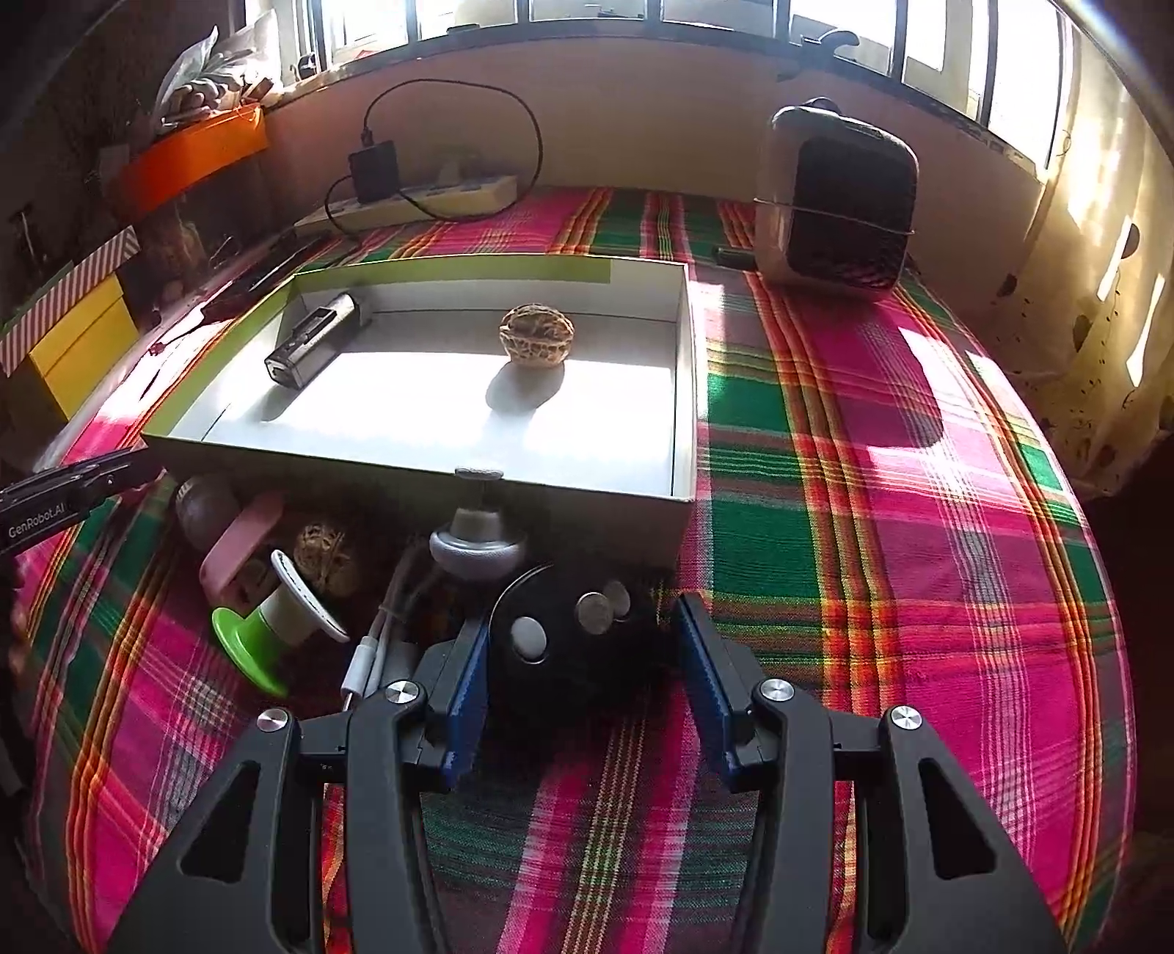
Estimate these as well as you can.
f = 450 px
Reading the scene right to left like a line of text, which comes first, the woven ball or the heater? The heater.
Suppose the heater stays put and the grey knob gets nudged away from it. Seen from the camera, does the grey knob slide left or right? Left.
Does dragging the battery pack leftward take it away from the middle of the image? Yes.
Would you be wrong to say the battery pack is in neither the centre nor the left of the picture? Yes.
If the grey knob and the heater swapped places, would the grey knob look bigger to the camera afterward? No.
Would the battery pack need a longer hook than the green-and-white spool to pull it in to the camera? Yes.
